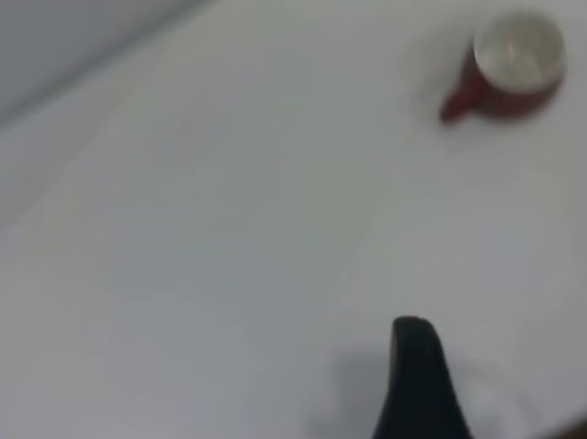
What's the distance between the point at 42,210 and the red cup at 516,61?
51.9cm
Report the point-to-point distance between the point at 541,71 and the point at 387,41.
16.7cm
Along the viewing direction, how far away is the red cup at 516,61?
58.4cm
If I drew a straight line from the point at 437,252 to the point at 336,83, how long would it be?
21.0cm
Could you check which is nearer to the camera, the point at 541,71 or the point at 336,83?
the point at 541,71
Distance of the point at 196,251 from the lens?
66.3cm
